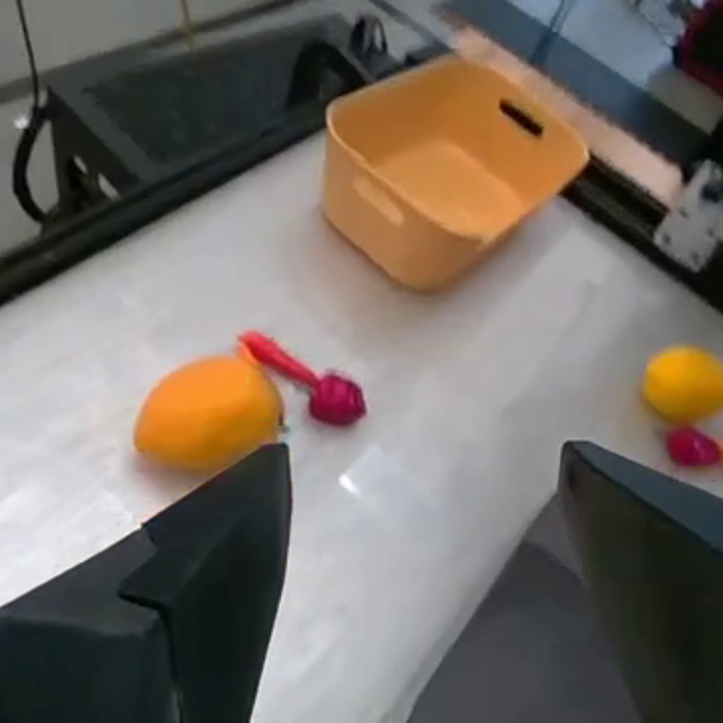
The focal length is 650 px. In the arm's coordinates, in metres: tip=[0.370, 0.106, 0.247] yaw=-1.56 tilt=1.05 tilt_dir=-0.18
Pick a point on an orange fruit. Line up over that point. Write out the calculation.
Orange fruit: at (207, 410)
Spot straight below the gripper: below the picture
Error right in the picture ≈ -0.031 m
Error up in the picture ≈ 0.135 m
Picture right, in the arm's axes = (cos(yaw), sin(yaw)) = (cos(-1.56), sin(-1.56)) = (0.011, -1.000)
Picture up, in the arm's axes = (-sin(yaw), cos(yaw)) = (1.000, 0.011)
Move = error right × picture right + error up × picture up = -0.031 × (0.011, -1.000) + 0.135 × (1.000, 0.011) = (0.135, 0.032) m
New position = tip + move = (0.370, 0.106) + (0.135, 0.032) = (0.505, 0.138) m
Distance to move = √(0.135² + 0.032²) = 0.139 m
Lined up before moving (within 0.02 m)? 0.139 ≥ 0.02, so no
